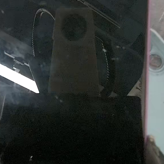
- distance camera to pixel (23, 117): 8.8 centimetres
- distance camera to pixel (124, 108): 9.0 centimetres
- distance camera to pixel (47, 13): 7.8 centimetres
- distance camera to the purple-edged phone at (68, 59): 8.3 centimetres
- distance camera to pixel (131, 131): 9.2 centimetres
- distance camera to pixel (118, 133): 9.2 centimetres
